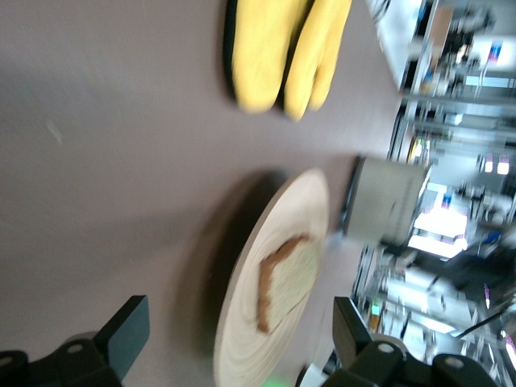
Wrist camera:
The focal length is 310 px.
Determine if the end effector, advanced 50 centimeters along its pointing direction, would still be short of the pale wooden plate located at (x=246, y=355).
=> No.
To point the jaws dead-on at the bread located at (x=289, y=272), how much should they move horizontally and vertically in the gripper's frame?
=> Right: 0.050 meters and down: 0.068 meters.
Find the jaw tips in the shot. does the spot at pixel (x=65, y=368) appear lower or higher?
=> Lower.
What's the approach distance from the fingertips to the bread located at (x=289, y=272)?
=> 0.273 meters.
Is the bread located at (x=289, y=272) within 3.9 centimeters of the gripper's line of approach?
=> No.
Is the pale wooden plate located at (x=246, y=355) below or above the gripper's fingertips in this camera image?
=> Below.
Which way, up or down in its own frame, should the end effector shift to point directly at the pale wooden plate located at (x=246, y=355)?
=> Down.
